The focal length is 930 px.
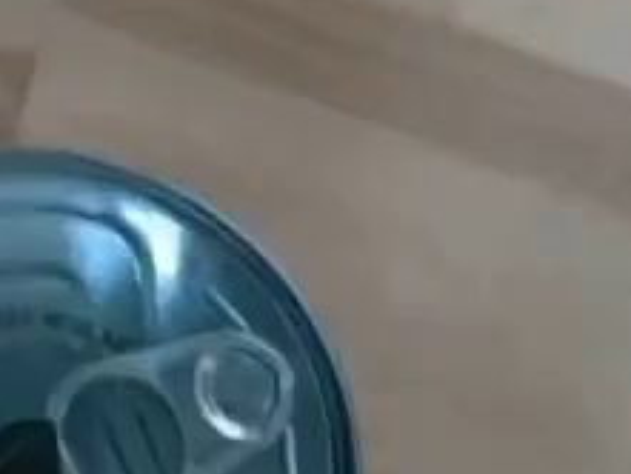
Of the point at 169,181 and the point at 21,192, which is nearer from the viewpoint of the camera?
the point at 21,192

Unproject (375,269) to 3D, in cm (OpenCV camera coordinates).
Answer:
(1.0, 0.6, 15.5)

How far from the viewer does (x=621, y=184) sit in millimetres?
158

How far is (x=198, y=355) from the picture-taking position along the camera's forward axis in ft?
0.40

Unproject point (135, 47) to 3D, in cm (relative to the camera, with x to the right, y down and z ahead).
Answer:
(-2.9, -3.0, 15.1)

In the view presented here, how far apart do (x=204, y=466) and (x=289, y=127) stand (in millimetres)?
58

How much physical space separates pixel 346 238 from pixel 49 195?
2.09 inches

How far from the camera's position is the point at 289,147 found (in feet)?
0.50

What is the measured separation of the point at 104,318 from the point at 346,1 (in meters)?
0.07

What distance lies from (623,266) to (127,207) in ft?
0.28

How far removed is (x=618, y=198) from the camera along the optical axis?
15.8 cm

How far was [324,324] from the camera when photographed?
154 millimetres

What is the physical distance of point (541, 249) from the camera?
0.16m

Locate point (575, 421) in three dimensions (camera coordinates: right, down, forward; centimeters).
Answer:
(4.4, 3.2, 15.8)

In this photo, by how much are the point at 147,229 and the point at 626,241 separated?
8.3 centimetres

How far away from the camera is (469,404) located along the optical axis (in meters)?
0.16

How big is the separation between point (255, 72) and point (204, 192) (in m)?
0.02

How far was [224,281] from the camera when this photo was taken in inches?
4.74

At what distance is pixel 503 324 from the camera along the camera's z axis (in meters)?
0.16

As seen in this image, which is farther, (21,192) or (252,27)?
(252,27)
